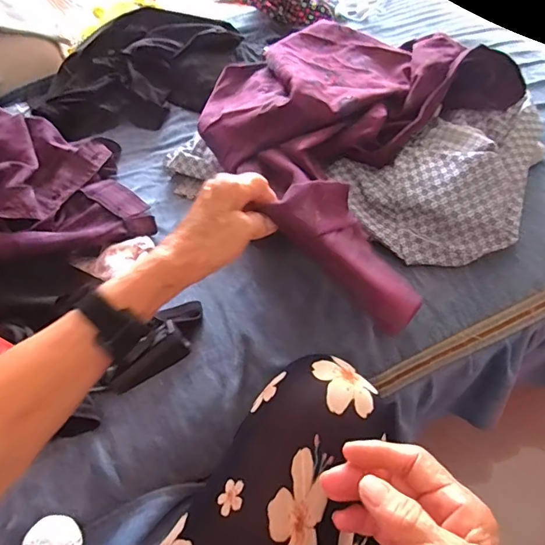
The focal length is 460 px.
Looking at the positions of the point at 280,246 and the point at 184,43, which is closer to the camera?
the point at 280,246

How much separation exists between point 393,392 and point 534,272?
8.66 inches

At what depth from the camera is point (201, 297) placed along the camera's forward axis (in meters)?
0.544

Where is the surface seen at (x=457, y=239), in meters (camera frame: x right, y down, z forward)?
(0.213, -0.038, 0.533)

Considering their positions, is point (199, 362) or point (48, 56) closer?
point (199, 362)

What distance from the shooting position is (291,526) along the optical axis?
1.080 ft

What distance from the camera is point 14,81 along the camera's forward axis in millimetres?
872

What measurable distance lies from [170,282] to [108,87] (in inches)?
22.81

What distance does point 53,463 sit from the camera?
0.431m

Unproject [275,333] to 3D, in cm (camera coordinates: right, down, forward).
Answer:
(0.3, 6.5, 49.0)

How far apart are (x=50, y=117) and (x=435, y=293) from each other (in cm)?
63.1

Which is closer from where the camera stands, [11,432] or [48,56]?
[11,432]

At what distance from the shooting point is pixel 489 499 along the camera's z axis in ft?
3.298

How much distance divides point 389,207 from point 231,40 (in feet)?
1.575

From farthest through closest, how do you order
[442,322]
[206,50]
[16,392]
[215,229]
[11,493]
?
[206,50] > [442,322] > [11,493] > [215,229] > [16,392]

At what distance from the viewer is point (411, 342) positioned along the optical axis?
50.5 centimetres

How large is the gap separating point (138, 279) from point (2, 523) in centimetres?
26.4

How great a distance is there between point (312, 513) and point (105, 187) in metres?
0.488

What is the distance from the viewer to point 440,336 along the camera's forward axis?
51.0cm

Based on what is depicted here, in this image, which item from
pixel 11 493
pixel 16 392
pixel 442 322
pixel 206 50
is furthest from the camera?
pixel 206 50

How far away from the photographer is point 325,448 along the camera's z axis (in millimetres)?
345

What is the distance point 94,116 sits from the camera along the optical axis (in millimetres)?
775

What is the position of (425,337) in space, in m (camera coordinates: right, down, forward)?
(0.167, 0.071, 0.507)
